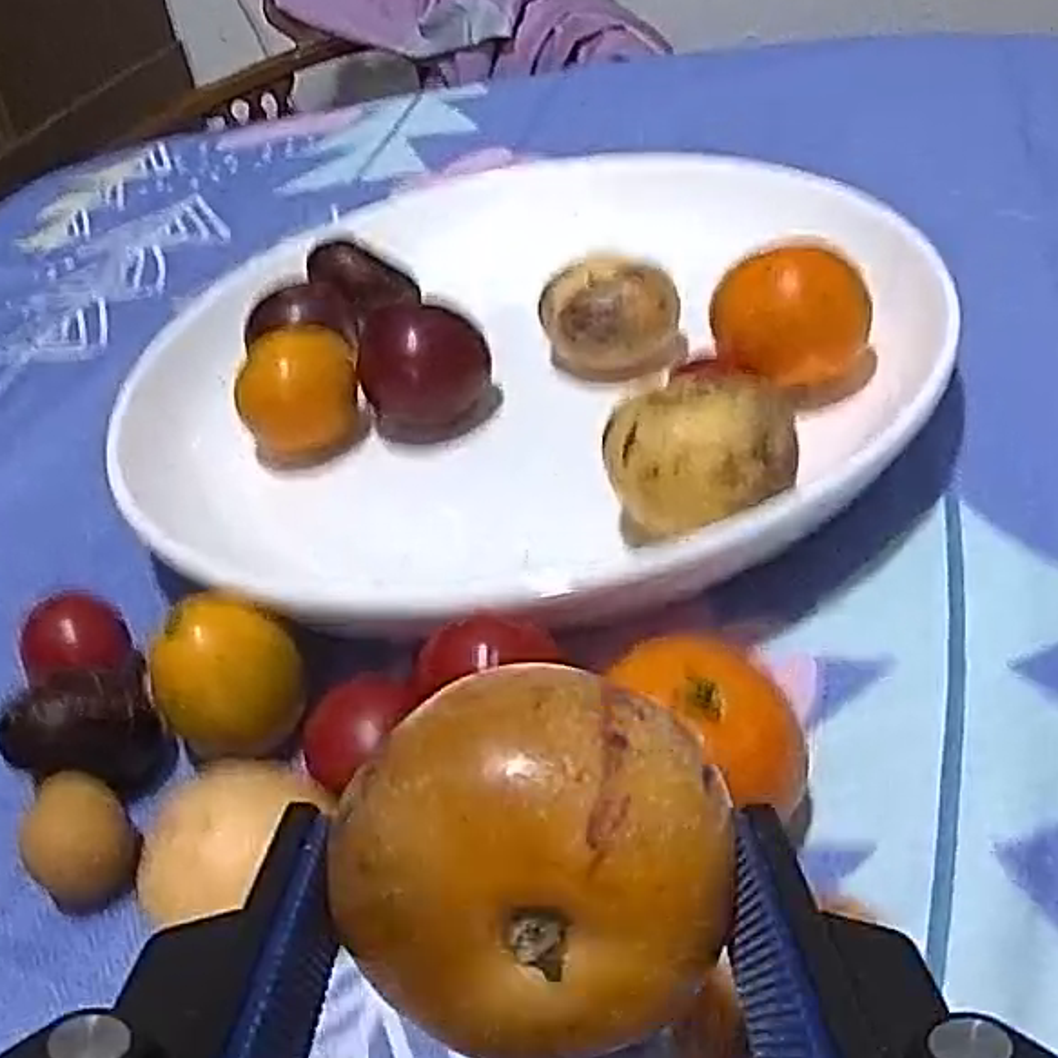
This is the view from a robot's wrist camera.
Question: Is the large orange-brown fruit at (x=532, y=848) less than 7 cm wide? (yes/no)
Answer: yes

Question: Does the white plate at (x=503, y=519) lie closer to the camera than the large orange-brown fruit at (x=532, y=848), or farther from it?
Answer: farther

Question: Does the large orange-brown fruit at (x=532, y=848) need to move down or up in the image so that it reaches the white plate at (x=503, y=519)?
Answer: up

